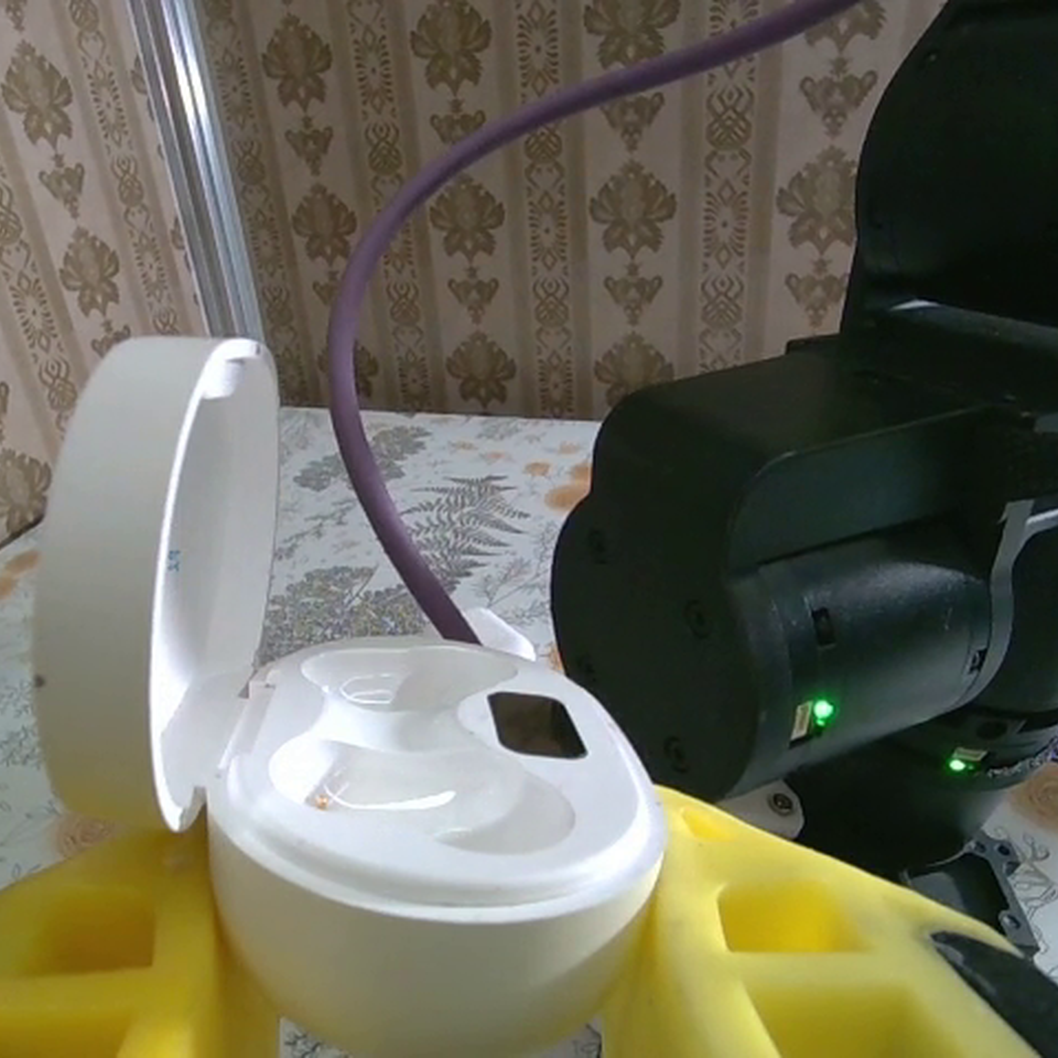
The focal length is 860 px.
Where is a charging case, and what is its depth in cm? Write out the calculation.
Position in the image: (439, 827)
Opposite edges: (58, 463), (583, 1019)
Apparent size = √((583 - 58)² + (1019 - 463)²) = 765 px
True size ≈ 5.7 cm
Distance = focal length · true size / apparent size = 860 · 5.7 / 765 = 6.4 cm
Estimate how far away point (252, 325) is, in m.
0.87
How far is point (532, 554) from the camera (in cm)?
54.4
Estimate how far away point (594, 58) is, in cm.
63.4
